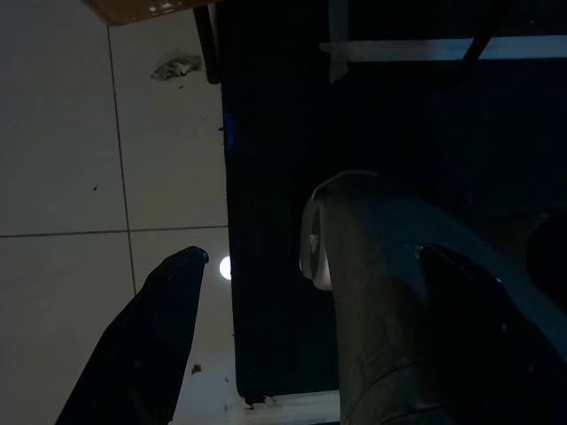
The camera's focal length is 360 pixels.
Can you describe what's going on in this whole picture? This is a dim view looking down past two dark gripper fingers. On the left is a pale tiled floor with some specks and debris on it, and on the right is a dark surface with strips of light tape near the top. A greyish, rounded, elongated object extends from the middle toward the bottom right, with a pale rim at its end.
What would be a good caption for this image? A gripper reaches toward a long grey object on a dark surface beside pale floor tiles.
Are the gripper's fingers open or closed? Open, spread wide apart
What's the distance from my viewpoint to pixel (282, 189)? 60.6 centimeters
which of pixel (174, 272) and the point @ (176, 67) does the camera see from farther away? The point @ (176, 67)
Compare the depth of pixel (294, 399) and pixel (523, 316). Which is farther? Pixel (294, 399)
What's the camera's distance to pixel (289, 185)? 60.5 centimeters
